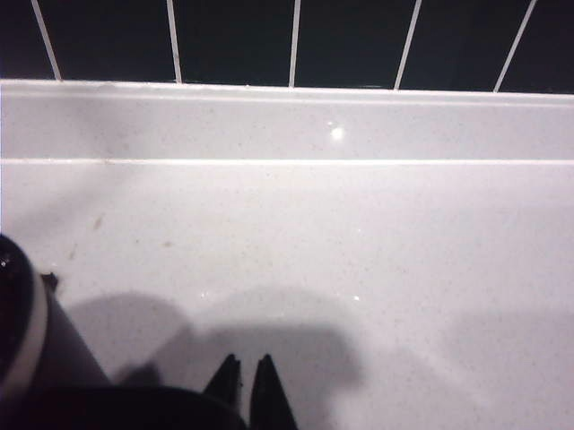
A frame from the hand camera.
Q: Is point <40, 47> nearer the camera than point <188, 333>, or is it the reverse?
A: point <188, 333>
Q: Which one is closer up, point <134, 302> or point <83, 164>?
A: point <134, 302>
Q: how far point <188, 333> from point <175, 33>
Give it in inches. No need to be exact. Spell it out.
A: seven inches
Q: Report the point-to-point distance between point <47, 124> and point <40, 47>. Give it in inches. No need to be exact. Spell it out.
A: two inches
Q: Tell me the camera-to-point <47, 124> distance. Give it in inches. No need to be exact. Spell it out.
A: eleven inches
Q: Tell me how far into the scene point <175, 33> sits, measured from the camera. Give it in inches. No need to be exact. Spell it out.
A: ten inches
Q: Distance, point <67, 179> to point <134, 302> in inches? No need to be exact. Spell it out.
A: five inches
